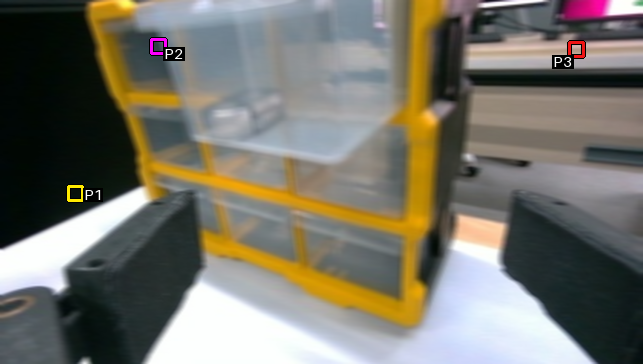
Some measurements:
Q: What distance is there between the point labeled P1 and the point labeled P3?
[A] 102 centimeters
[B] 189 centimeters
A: B
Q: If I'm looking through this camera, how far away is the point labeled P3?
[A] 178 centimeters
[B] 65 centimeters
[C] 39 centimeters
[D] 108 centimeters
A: D
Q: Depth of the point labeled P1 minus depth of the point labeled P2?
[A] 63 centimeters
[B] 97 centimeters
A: B
